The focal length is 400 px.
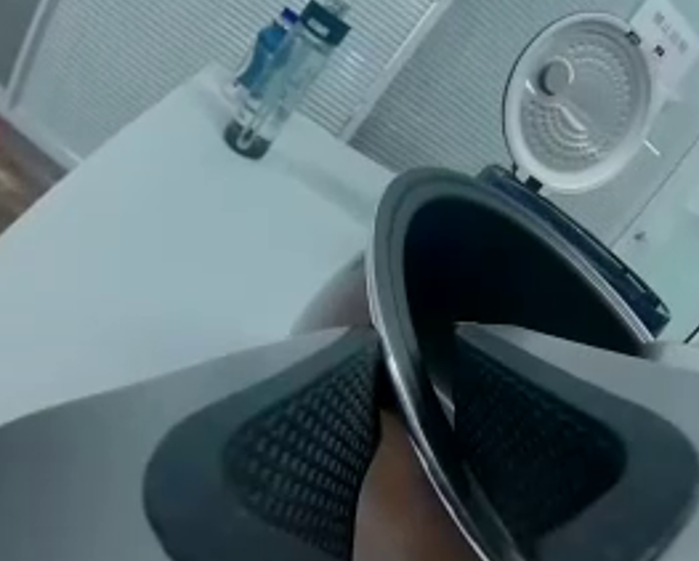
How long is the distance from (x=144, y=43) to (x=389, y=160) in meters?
0.859

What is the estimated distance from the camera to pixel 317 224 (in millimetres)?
555

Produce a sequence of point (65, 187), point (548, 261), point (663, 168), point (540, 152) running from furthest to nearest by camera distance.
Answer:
point (663, 168)
point (540, 152)
point (65, 187)
point (548, 261)

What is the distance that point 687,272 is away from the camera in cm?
165.7

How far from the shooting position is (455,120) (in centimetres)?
113.8

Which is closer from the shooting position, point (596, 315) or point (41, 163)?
point (596, 315)

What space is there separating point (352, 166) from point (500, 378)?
2.458 feet

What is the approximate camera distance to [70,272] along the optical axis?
0.282 metres

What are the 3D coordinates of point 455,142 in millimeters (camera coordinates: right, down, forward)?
(333, -422, 1181)

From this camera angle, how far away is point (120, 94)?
1141 mm

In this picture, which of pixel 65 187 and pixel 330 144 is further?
pixel 330 144

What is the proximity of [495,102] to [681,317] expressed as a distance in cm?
166.9

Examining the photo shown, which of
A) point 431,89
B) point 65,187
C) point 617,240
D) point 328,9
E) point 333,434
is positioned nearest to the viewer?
point 333,434

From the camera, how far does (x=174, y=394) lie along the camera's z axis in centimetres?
8.3

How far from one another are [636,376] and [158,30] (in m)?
1.364

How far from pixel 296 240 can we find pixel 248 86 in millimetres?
336

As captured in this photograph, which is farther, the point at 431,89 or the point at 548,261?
the point at 431,89

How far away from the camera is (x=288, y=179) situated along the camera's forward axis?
0.592m

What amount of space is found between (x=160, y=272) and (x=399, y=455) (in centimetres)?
28.7

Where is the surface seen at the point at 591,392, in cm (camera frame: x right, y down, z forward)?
(4.6, 2.5, 7.5)

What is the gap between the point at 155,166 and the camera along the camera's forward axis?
423 mm

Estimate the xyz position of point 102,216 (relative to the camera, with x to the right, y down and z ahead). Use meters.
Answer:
(-0.215, -0.042, 0.333)

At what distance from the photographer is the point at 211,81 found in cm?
67.3
